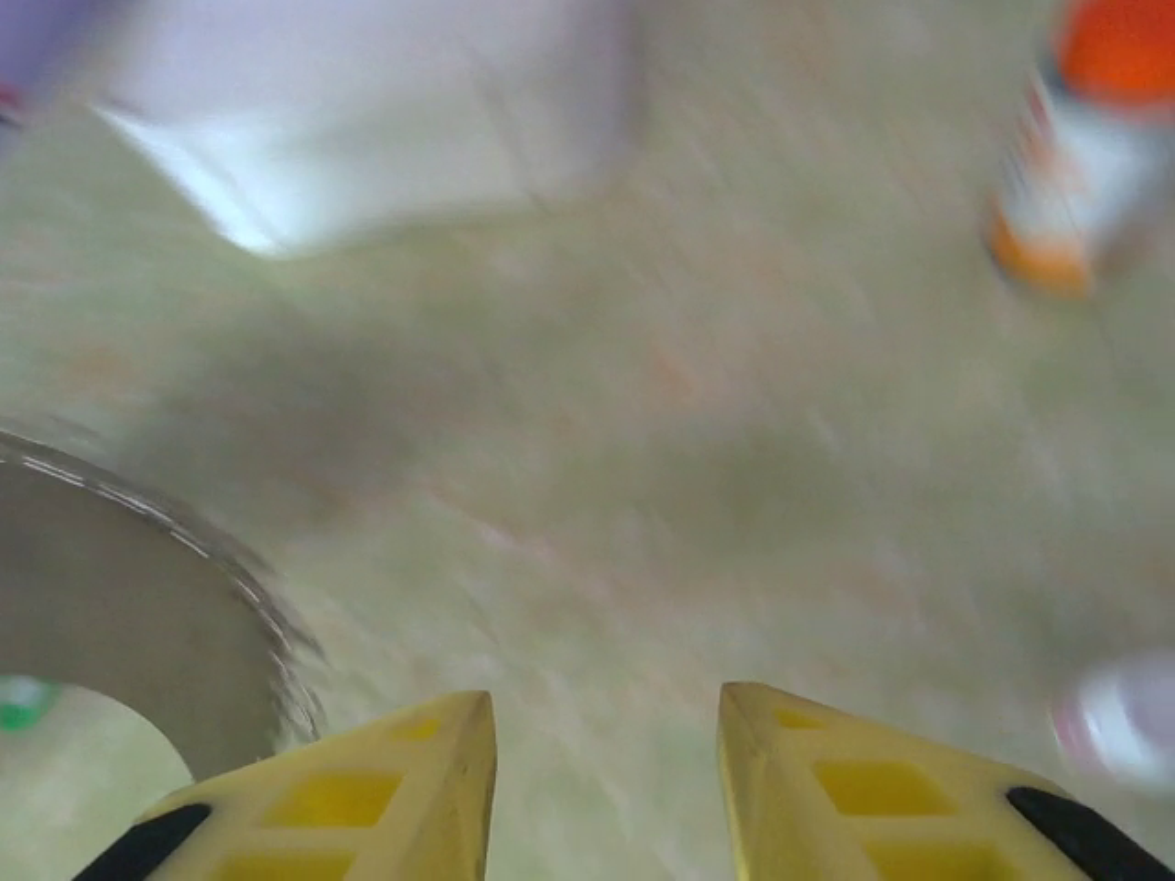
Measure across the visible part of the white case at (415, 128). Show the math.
Real span: about 26.0 cm
Endpoints: (116, 128), (630, 128)
Apparent span = 630 - 116 = 514 px
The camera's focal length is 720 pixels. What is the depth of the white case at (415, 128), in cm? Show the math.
Depth = focal length * real span / apparent span = 720 * 26.0 / 514 = 36.4 cm
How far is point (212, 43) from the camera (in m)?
0.36
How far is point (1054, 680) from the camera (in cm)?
23.4
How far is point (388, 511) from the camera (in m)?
0.32
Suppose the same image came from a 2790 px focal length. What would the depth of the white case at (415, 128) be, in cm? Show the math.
Depth = focal length * real span / apparent span = 2790 * 26.0 / 514 = 141.1 cm
